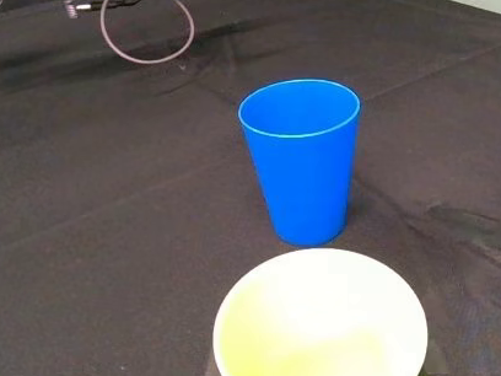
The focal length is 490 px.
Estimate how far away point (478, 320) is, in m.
0.239
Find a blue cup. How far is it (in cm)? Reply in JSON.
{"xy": [297, 122], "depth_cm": 29.0}
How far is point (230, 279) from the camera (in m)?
0.274
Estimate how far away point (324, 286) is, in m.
0.169
